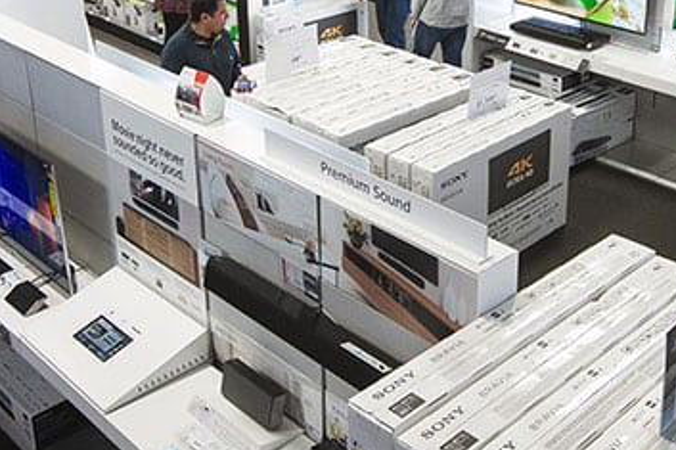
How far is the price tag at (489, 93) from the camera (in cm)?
451.6
